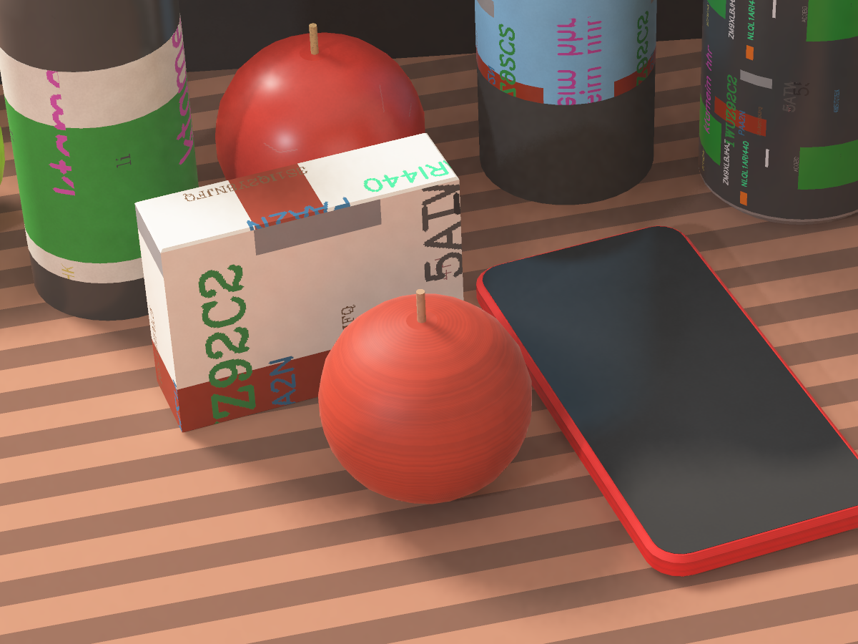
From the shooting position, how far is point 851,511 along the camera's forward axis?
0.761 metres

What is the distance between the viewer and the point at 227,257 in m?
0.779

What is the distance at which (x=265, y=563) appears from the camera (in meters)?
0.764

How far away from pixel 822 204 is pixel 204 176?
0.692 ft

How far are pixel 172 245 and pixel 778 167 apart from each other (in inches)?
8.39

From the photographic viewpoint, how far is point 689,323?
832 millimetres

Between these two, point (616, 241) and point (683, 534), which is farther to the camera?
point (616, 241)

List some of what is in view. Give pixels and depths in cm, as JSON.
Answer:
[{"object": "box", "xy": [289, 270], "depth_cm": 79.0}]

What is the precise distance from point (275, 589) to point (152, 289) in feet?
0.337

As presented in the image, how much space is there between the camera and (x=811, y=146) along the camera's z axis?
86.2 centimetres

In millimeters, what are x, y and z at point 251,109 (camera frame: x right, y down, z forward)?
(-57, -68, 855)

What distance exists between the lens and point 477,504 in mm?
781

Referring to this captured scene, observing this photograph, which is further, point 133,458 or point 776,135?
point 776,135

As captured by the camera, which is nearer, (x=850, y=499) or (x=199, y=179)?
(x=850, y=499)

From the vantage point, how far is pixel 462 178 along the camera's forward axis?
0.914 meters

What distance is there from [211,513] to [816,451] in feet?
0.582

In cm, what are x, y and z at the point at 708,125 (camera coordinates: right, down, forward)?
(9.2, -6.5, 88.3)

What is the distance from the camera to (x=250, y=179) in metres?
0.796
